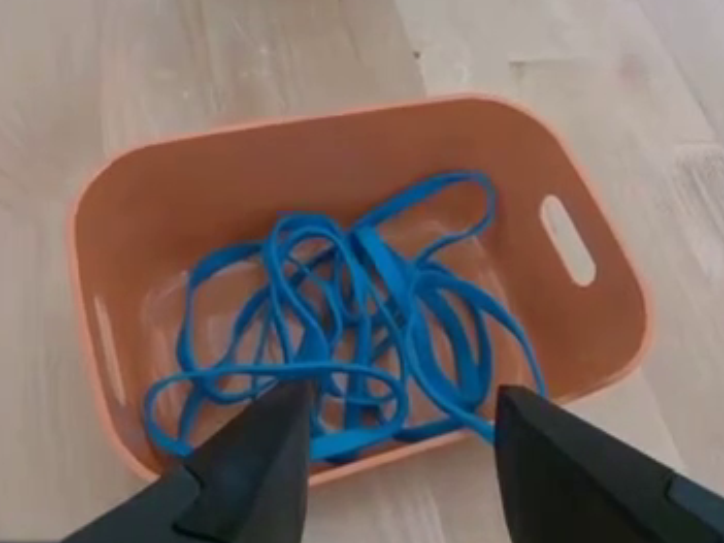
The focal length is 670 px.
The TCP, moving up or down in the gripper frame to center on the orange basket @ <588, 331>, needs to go 3.1 cm down.
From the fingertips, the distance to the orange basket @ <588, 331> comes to 12.3 cm.
